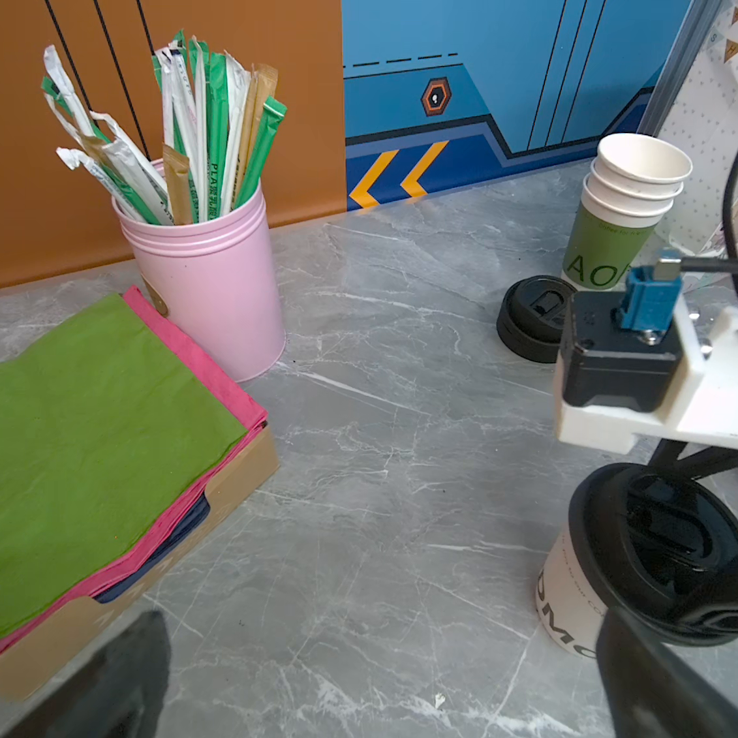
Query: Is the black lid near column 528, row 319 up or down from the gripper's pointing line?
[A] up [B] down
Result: [B]
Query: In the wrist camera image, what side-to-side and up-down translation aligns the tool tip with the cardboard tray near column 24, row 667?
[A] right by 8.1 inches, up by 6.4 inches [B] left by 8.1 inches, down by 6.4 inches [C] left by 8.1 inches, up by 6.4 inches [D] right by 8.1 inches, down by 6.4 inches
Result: [B]
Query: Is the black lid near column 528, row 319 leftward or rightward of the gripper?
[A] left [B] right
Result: [B]
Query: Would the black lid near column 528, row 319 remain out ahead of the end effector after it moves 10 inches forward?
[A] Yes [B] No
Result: [A]
